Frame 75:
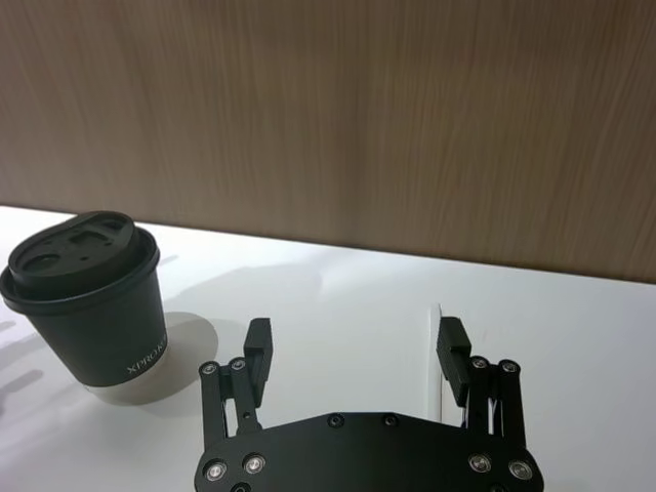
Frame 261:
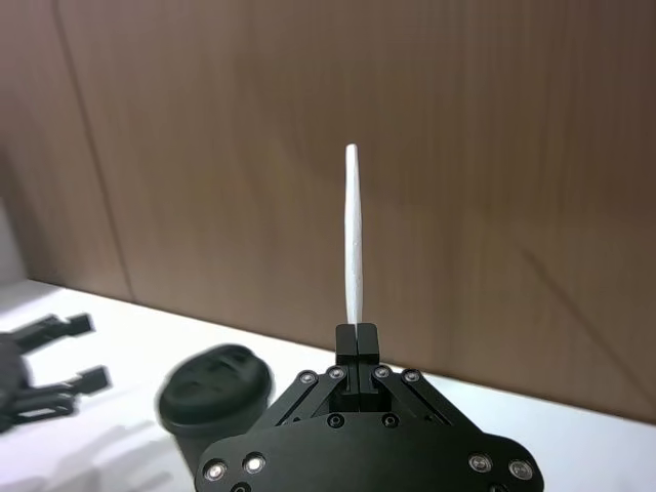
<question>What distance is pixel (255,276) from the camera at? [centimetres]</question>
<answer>about 50.6 cm</answer>
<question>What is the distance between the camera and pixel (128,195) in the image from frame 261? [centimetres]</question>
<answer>about 54.6 cm</answer>
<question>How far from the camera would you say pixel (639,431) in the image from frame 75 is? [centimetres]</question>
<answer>about 25.6 cm</answer>
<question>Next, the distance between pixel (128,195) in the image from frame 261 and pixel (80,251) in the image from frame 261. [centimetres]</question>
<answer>about 18.0 cm</answer>
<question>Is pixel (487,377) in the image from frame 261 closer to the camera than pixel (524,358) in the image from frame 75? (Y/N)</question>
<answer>N</answer>
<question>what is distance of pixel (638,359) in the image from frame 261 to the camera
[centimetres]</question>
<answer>about 35.0 cm</answer>
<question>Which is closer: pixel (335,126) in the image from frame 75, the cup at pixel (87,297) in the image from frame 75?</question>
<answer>the cup at pixel (87,297) in the image from frame 75</answer>
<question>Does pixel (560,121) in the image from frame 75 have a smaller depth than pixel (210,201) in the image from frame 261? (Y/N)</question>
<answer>Y</answer>
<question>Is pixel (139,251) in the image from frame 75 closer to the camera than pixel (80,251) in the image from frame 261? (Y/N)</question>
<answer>Y</answer>
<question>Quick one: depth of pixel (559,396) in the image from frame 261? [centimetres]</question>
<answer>about 39.5 cm</answer>
